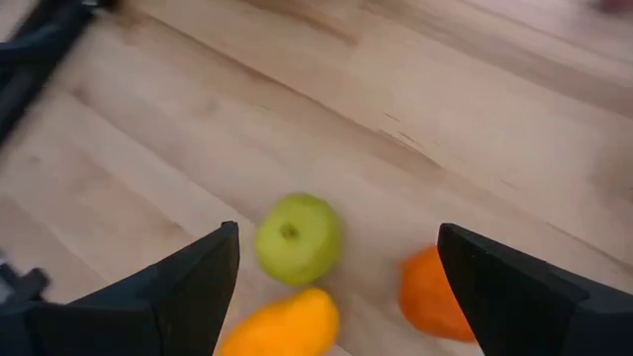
### if the hand moves 10 inches straight ahead, does it still fall short of the green apple
No

### How far across, left or right, is the green apple from the jaws, in inches? Roughly is fine.
1 inch left

### In the gripper's frame of reference, is the green apple up or down from the jaws' axis, and how much, in inches? Roughly is fine.
3 inches down

